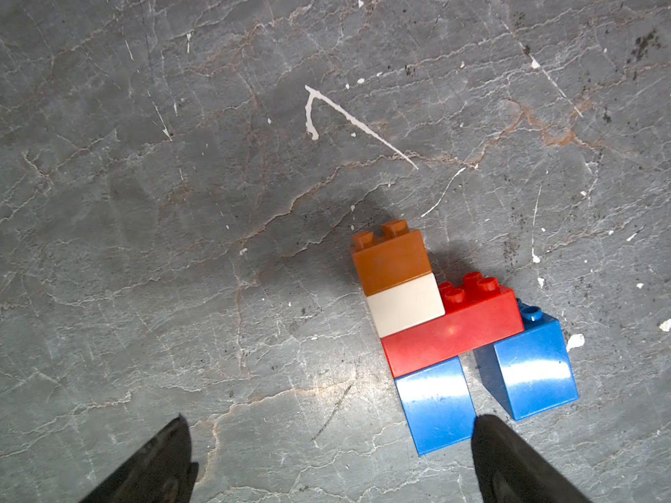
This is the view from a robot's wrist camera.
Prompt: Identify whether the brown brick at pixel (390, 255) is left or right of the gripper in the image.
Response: right

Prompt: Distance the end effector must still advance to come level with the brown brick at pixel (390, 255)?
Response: 6.3 cm

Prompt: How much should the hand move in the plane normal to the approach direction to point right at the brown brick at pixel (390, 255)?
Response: right: 2.4 cm; up: 2.7 cm

